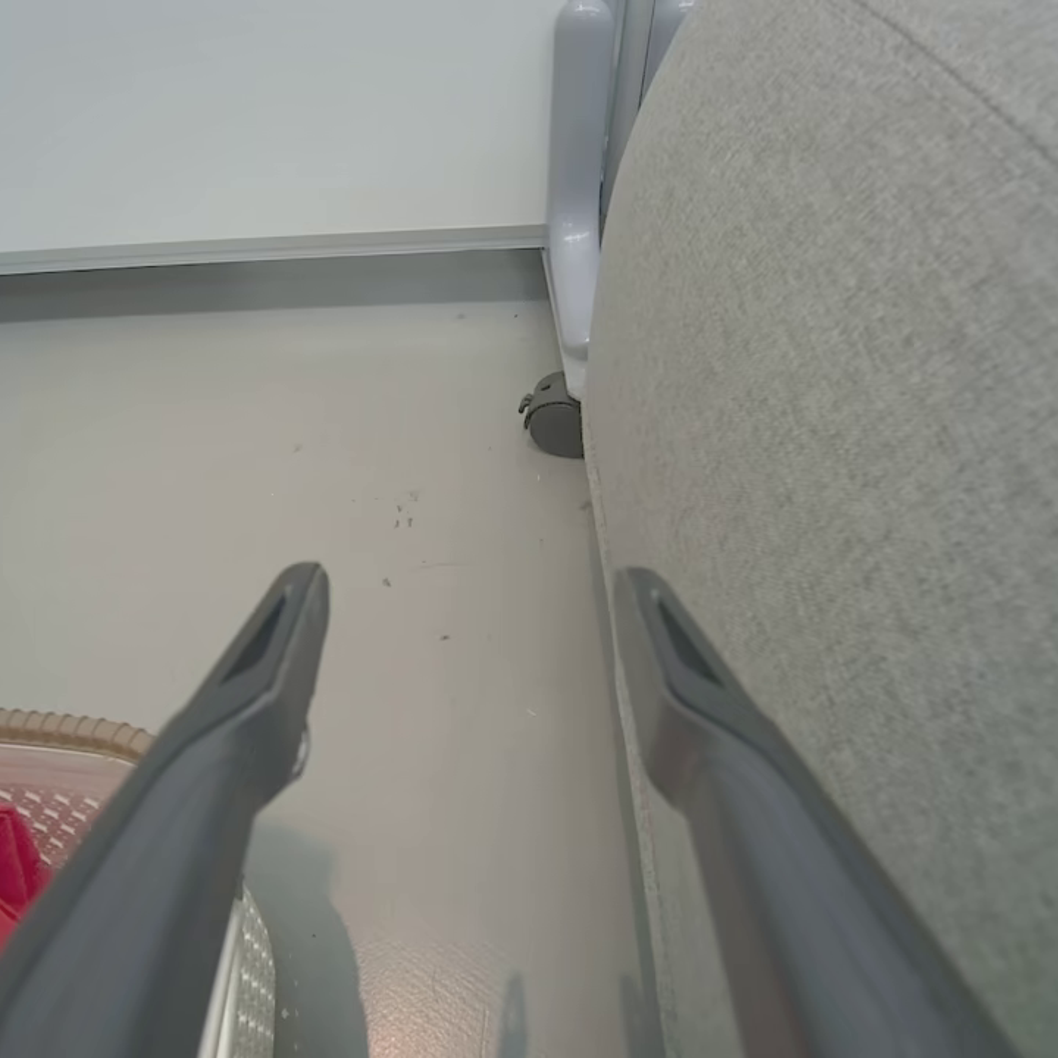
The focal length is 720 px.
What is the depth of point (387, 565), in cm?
47.3
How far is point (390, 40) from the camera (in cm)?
49.4
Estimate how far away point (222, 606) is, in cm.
46.2
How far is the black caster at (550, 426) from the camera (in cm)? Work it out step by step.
Physical size ≈ 5.7 cm
Opposite edges: (548, 375), (552, 455)
Apparent size = sqrt((552 - 548)^2 + (455 - 375)^2) = 80 px
Distance from the camera = focal length * physical size / apparent size = 720 * 5.7 / 80 = 51.3 cm
